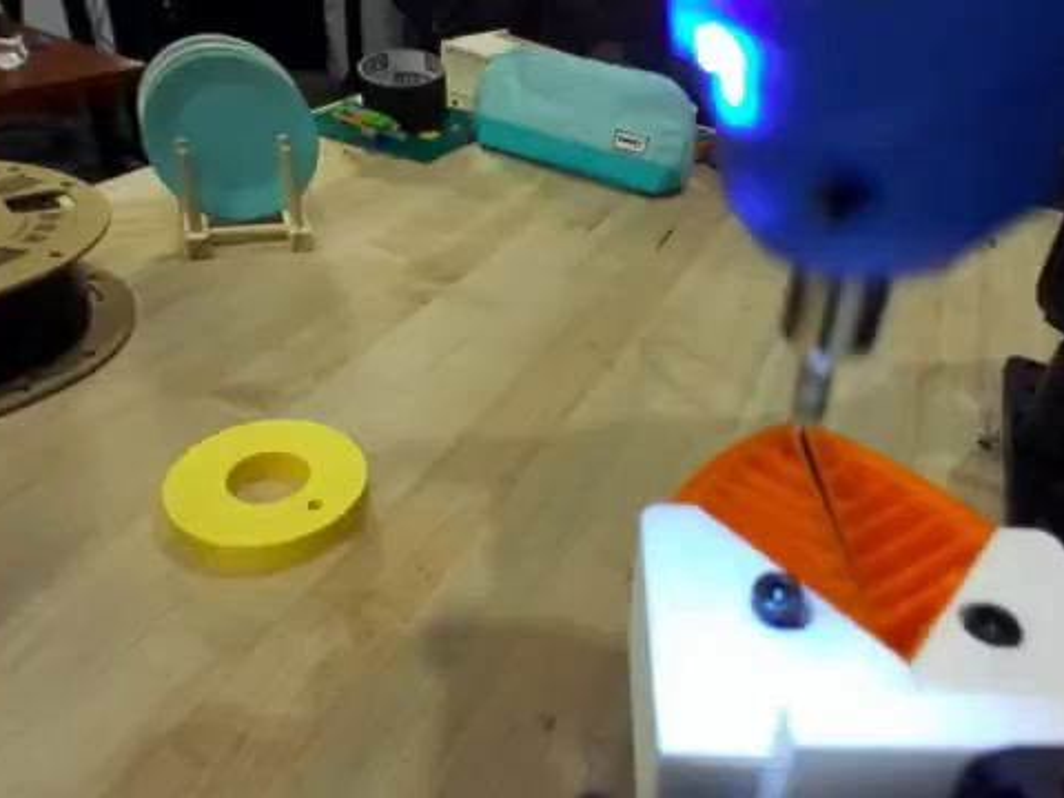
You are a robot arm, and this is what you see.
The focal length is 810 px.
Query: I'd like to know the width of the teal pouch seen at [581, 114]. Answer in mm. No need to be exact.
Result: 104 millimeters.
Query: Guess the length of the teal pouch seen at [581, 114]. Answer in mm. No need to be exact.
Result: 219 millimeters.
